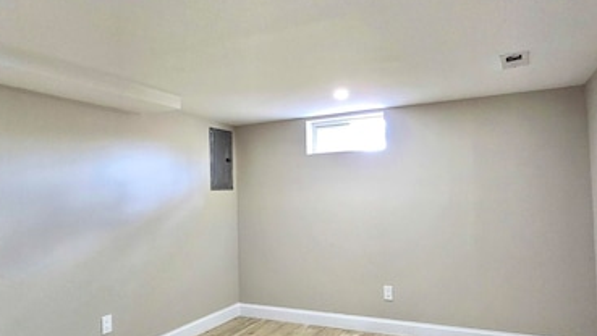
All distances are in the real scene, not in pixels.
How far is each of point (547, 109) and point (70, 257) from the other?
3711mm

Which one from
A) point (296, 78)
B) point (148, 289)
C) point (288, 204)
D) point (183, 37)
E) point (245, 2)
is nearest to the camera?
point (245, 2)

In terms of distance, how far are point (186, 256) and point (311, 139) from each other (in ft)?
5.47

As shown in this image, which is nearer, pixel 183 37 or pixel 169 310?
pixel 183 37

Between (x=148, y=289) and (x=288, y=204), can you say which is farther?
(x=288, y=204)

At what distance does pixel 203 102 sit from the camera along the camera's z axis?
3323 mm

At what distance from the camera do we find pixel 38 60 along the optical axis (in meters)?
2.24

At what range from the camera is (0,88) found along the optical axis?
8.06 feet

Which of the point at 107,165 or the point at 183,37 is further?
the point at 107,165

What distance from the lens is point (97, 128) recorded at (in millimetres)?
2990

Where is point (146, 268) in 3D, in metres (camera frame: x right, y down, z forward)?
(-1.25, 0.85, 3.27)

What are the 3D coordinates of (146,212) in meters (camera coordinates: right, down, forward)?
(-1.26, 0.38, 3.32)

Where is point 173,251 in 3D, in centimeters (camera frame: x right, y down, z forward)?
(-111, 76, 355)

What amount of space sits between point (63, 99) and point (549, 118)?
3.59 m

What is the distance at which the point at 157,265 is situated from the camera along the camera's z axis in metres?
3.37

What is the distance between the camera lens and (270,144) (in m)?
4.24

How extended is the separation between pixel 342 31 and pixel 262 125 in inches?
94.9

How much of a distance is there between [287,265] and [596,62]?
10.1ft

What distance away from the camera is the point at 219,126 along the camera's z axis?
4.22 m

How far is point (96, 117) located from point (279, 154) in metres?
1.78

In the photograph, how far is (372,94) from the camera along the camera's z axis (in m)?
3.18

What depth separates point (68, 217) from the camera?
2744 millimetres

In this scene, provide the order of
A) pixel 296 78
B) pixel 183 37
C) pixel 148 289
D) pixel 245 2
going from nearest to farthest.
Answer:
pixel 245 2 → pixel 183 37 → pixel 296 78 → pixel 148 289
